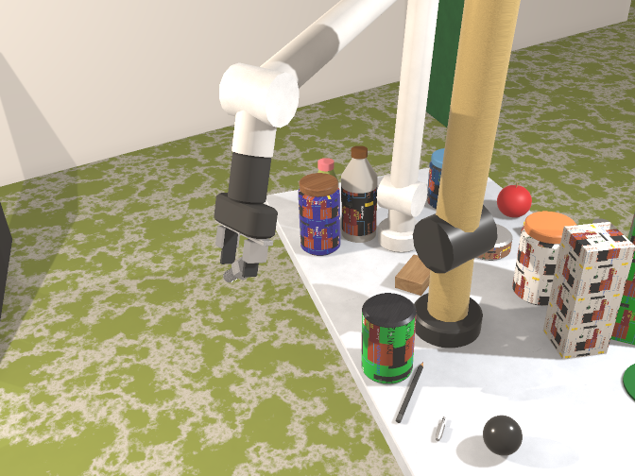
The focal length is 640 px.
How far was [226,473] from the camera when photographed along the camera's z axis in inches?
60.28

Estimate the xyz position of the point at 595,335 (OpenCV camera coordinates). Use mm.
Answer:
(402, 141, 908)

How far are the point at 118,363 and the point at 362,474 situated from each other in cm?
79.0

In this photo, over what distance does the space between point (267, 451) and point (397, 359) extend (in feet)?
2.717

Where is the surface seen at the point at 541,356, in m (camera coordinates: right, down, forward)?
(0.331, 0.175, 0.932)

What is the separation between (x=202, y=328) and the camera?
199.1 centimetres

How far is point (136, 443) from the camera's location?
1620 millimetres

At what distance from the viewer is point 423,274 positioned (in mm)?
1077

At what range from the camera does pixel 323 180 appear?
113.4cm

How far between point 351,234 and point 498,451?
0.541m

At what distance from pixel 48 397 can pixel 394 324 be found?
1.279 metres

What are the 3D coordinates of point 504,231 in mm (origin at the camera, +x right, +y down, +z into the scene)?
(344, -12, 1166)

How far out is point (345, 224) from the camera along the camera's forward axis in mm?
1209

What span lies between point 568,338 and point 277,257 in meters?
1.499

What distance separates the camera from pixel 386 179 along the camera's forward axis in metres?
1.151

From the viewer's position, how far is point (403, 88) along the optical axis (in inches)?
41.88

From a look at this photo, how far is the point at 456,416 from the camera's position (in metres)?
0.841

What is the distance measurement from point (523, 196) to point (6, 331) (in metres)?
1.594
